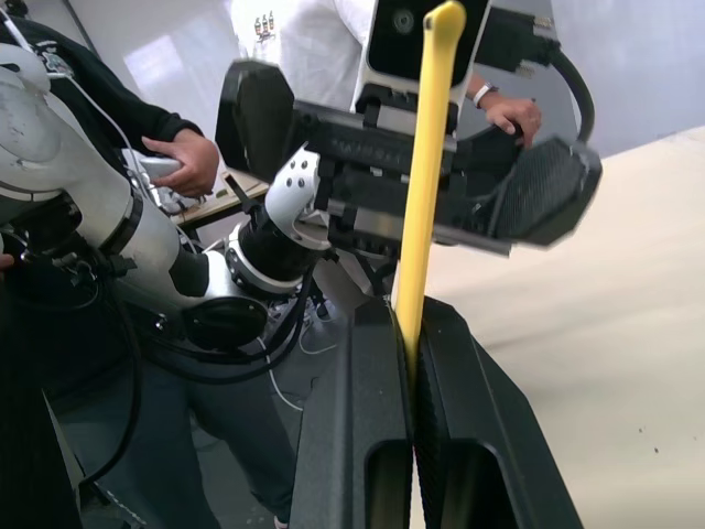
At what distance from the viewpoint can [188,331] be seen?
13.38 inches

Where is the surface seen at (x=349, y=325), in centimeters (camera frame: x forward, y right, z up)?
(7.7, 0.0, -1.0)

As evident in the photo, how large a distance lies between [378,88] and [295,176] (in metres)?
0.12

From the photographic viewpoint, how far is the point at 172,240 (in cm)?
31.0

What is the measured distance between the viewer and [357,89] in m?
0.17

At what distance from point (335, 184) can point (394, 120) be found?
0.03m

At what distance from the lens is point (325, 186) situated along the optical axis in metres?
0.15

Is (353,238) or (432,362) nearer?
(432,362)

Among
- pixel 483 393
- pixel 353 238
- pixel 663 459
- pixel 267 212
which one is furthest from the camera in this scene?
pixel 267 212

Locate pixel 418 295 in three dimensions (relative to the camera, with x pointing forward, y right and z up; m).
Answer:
(0.075, 0.011, -0.005)

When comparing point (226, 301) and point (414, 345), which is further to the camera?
point (226, 301)

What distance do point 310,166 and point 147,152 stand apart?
65.4 cm

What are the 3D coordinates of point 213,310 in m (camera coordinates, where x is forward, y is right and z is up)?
(0.329, -0.104, -0.033)

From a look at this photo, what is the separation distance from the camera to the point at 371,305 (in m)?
0.08

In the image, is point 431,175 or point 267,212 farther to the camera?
point 267,212

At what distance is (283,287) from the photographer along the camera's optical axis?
0.33 m

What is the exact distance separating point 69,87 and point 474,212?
822 mm

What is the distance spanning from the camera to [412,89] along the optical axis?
0.16 metres

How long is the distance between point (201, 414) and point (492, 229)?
0.80 m

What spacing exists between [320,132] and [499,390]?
0.11 m

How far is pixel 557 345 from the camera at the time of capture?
29.8 centimetres

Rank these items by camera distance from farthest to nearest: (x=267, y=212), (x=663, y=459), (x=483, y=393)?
(x=267, y=212), (x=663, y=459), (x=483, y=393)

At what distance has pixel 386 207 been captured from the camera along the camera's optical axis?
144 millimetres
